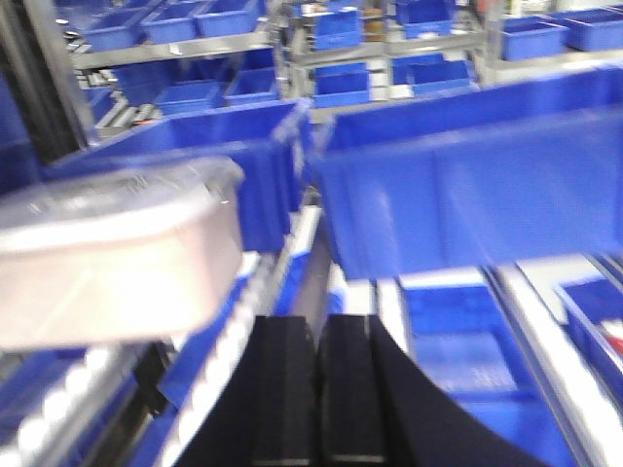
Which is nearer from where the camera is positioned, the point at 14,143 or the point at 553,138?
the point at 553,138

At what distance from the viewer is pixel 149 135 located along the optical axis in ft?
3.059

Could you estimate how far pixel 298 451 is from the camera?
0.237 ft

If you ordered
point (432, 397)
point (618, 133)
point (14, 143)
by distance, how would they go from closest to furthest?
1. point (432, 397)
2. point (618, 133)
3. point (14, 143)

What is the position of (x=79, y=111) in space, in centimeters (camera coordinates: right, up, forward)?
(-48.0, 22.4, 101.3)

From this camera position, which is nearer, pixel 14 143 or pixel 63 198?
pixel 63 198

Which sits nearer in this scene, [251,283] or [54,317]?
[54,317]

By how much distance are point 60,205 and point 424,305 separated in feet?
3.301

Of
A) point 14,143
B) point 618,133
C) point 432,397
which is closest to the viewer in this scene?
point 432,397

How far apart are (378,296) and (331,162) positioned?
0.179 meters

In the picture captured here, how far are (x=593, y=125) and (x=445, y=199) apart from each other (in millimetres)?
154

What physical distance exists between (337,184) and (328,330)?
1.359 feet

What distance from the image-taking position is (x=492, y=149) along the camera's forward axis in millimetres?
487

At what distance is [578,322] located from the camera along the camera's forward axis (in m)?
1.094

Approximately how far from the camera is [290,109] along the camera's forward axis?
100.0 centimetres

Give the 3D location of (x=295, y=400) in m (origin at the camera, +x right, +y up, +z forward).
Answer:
(-0.003, -0.031, 0.083)

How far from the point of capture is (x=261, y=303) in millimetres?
577

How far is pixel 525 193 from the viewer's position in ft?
1.661

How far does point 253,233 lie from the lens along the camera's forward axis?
2.146 ft

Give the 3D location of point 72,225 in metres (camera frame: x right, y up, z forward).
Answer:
(-0.210, -0.006, 0.431)

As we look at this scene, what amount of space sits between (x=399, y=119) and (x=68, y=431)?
63.3 cm

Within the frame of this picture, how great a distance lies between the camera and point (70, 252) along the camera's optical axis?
0.442 metres

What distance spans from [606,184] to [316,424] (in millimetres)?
514
